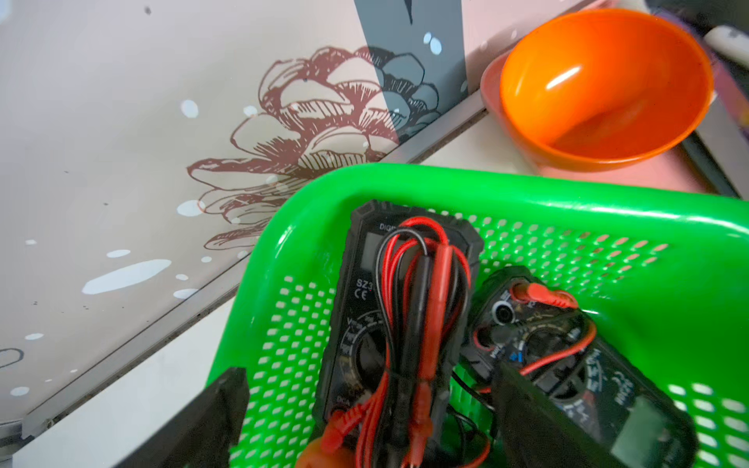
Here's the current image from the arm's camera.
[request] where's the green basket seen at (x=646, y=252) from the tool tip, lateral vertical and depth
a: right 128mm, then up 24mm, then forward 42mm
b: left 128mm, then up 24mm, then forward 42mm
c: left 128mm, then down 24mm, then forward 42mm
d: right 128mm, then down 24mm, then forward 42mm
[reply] a
